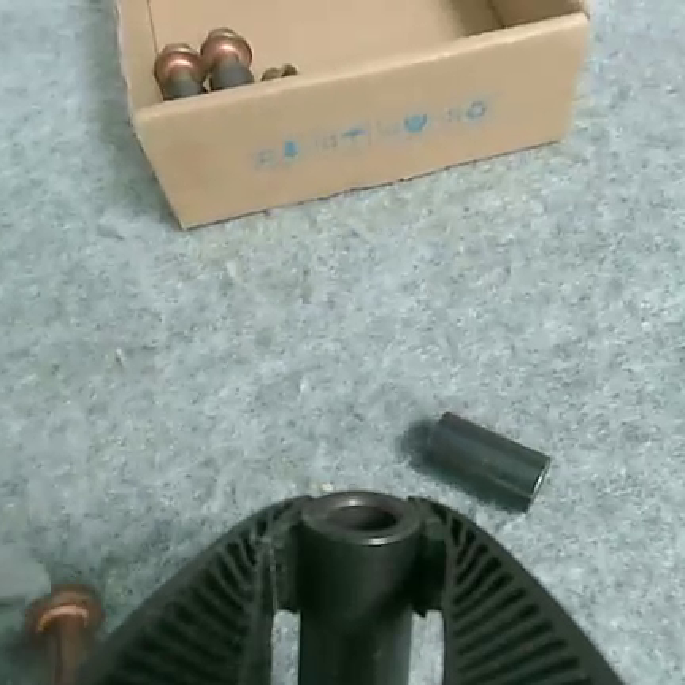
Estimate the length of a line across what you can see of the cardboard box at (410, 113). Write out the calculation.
True span: about 15.3 cm
Endpoints: (132, 113), (570, 113)
Apparent span = 570 - 132 = 438 px
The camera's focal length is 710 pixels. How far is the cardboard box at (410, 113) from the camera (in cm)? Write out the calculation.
Distance = focal length * true span / apparent span = 710 * 15.3 / 438 = 24.8 cm
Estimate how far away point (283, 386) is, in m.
0.230
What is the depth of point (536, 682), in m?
0.085
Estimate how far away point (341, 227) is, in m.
0.262
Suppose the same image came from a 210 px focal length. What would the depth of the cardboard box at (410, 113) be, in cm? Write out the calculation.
Distance = focal length * true span / apparent span = 210 * 15.3 / 438 = 7.3 cm
